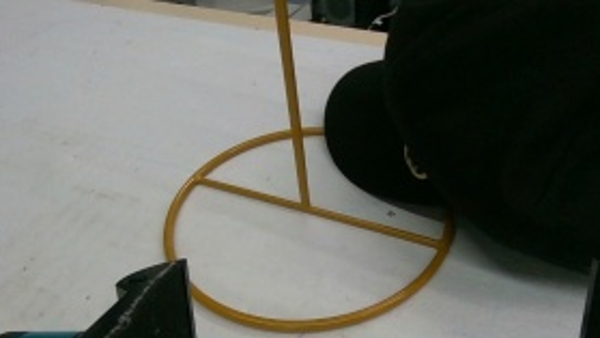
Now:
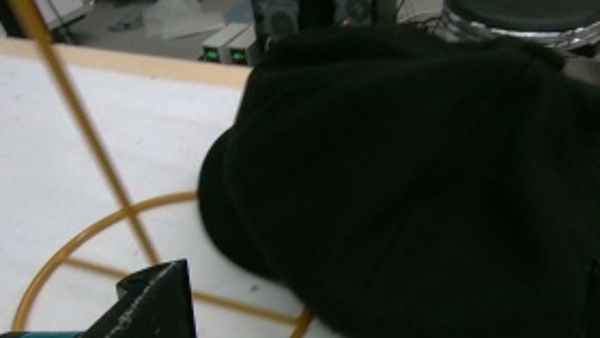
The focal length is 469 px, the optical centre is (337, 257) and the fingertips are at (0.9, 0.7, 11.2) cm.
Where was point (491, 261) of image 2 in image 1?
out of view
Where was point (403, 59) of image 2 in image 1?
out of view
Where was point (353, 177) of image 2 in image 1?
[527, 92]
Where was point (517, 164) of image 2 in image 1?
out of view
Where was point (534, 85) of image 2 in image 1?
out of view
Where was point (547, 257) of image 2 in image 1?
out of view
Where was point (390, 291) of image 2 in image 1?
[559, 203]
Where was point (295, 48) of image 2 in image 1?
out of view
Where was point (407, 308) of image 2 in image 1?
[577, 219]
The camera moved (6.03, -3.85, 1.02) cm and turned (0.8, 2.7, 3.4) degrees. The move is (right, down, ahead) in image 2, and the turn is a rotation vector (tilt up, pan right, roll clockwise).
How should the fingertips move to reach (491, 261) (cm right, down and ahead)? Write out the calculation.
Match in image 1: out of view, so can't triangulate
Depth by eye ~ 18.9 cm
Right of the camera = (x - centre x) * depth / focal length = (491 - 337) * 18.9 / 469 = 6.2 cm
Down from the camera = (y - centre y) * depth / focal length = (261 - 257) * 18.9 / 469 = 0.2 cm
From the fingertips = (right, down, depth) - fingertips = (6.2, 0.2, 18.9) - (0.9, 0.7, 11.2) = (5.3, -0.5, 7.7) cm
Between the fingers? no
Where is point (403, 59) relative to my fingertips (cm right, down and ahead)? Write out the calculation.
Match in image 1: out of view, so can't triangulate
Depth by eye ~ 21.1 cm
Right of the camera = (x - centre x) * depth / focal length = (403 - 337) * 21.1 / 469 = 3.0 cm
Down from the camera = (y - centre y) * depth / focal length = (59 - 257) * 21.1 / 469 = -8.9 cm
From the fingertips = (right, down, depth) - fingertips = (3.0, -8.9, 21.1) - (0.9, 0.7, 11.2) = (2.1, -9.6, 9.9) cm
Between the fingers? no
